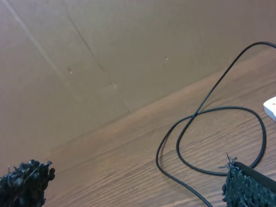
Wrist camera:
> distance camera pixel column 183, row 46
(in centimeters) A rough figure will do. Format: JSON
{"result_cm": 56}
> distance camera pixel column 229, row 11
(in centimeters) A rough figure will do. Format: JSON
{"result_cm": 51}
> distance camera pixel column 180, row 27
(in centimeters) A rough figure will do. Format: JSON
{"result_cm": 53}
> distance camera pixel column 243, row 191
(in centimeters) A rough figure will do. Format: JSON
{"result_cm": 8}
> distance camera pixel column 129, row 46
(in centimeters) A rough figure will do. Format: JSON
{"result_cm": 57}
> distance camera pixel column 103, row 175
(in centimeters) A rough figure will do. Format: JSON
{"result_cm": 46}
